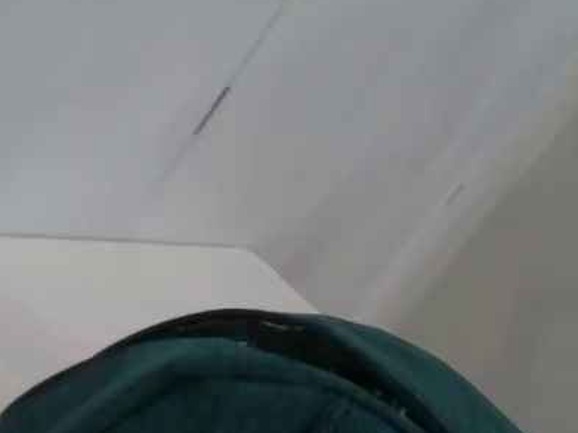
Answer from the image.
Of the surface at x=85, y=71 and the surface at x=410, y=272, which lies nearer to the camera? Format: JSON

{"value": "surface at x=85, y=71"}

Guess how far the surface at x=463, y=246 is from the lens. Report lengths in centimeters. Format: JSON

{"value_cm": 167}

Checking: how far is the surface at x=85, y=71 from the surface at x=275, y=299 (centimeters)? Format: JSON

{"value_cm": 37}

